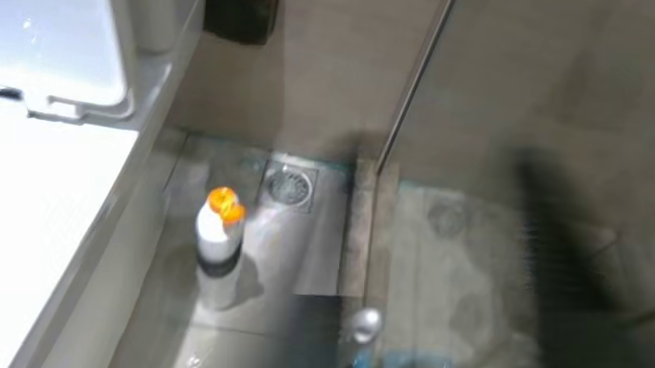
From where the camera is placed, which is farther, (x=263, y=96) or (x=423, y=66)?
(x=263, y=96)

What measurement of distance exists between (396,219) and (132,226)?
456 mm

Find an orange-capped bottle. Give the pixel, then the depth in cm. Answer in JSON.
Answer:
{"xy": [218, 247], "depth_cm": 66.1}

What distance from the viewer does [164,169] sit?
0.962 m

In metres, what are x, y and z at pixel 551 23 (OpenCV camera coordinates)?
(0.311, -0.223, 0.661)

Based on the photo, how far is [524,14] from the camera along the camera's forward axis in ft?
2.158

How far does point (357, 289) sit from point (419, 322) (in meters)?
0.124

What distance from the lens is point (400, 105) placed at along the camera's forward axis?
32.85 inches

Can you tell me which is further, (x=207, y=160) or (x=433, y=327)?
(x=207, y=160)

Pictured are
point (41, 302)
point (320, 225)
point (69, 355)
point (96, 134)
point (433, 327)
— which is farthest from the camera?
point (320, 225)

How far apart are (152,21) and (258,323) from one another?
529mm

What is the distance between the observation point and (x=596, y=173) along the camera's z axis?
889 mm

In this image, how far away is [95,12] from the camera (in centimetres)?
39.3

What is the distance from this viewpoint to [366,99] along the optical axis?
34.22 inches

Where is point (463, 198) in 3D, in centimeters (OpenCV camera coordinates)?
(28.1, 3.1, 101.6)

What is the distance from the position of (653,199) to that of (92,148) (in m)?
0.965

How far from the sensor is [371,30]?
748mm

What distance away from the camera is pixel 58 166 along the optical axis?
0.461 meters
